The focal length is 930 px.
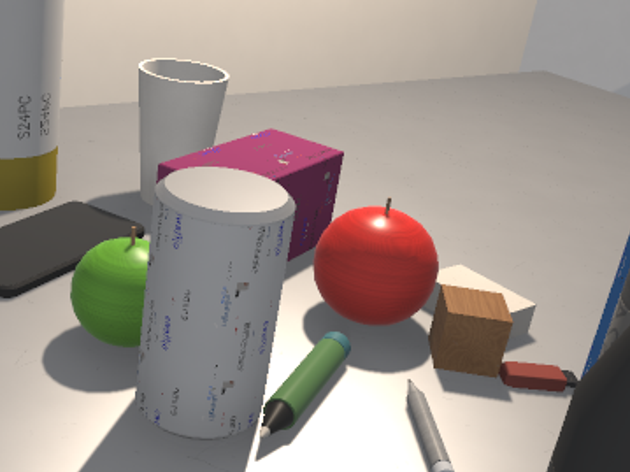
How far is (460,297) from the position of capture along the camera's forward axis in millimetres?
568

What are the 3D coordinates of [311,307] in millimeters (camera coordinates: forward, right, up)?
(607, -2, -47)

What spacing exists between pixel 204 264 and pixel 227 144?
258 mm

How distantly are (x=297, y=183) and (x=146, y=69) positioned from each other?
0.543 feet

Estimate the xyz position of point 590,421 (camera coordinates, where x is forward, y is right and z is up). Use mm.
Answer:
(261, 76, -52)

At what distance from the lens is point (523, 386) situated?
0.555 meters

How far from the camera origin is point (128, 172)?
0.783 meters

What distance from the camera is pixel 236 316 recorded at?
426 millimetres

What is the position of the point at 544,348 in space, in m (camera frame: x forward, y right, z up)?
(0.609, 0.148, -0.073)

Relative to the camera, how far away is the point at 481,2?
4.610 ft

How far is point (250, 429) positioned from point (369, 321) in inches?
5.28

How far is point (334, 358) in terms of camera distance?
0.520 metres

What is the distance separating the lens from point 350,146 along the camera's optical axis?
3.131 feet

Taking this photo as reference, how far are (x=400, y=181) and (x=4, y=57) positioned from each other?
1.275ft

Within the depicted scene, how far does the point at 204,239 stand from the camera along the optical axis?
40.9 cm

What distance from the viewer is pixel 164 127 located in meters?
0.692
